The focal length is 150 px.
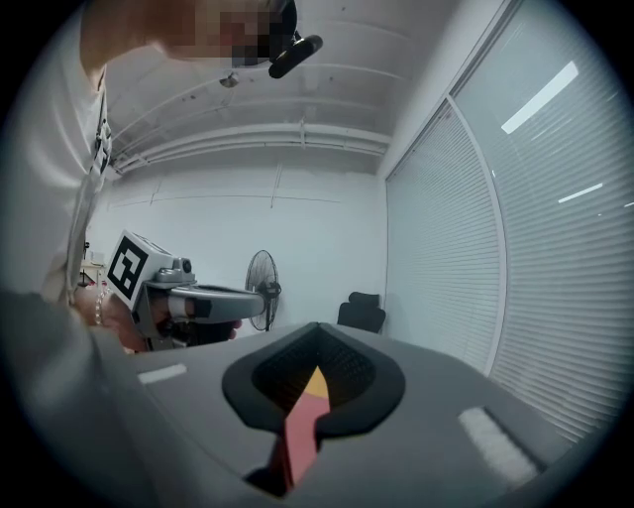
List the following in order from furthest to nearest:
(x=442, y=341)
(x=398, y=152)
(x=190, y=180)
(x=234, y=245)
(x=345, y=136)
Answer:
(x=190, y=180) > (x=234, y=245) > (x=345, y=136) > (x=398, y=152) > (x=442, y=341)

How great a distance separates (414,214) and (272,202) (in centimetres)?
159.9

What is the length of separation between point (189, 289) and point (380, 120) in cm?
252.7

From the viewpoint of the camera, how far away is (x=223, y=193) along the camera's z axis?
187.5 centimetres

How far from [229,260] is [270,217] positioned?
76.7cm

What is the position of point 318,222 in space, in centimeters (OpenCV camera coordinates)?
(-1.1, -33.4, 178.8)

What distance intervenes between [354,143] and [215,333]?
1.972 m

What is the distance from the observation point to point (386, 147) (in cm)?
148.2

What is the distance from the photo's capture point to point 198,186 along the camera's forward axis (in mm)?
1911

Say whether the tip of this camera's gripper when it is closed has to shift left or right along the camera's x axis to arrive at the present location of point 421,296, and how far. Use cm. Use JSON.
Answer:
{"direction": "right", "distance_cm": 69.9}

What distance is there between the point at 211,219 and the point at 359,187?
2.084 metres

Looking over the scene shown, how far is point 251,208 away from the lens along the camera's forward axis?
72.12 inches

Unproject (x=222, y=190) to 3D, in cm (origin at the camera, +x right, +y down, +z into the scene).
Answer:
(-142.5, -88.6, 188.5)

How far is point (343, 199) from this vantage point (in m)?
1.824

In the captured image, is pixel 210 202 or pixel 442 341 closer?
pixel 442 341

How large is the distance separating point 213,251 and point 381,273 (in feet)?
6.906

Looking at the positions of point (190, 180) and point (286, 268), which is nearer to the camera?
point (286, 268)

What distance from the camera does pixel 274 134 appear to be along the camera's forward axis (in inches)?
58.63

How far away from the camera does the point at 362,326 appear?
1.339 meters

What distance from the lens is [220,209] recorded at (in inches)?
72.44

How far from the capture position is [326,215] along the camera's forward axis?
1799 mm

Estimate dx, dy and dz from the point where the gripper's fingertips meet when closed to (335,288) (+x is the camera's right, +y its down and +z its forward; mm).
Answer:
(190, 383, 1576)

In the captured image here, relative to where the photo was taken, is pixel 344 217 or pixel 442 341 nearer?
pixel 442 341

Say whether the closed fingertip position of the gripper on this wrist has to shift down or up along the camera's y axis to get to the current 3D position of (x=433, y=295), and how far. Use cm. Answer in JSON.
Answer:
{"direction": "down", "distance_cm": 22.1}

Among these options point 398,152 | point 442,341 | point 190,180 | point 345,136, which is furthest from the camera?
point 190,180

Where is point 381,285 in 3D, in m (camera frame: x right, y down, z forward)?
(0.648, 0.362, 1.462)

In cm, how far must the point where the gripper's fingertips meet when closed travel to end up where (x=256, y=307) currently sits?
8.9
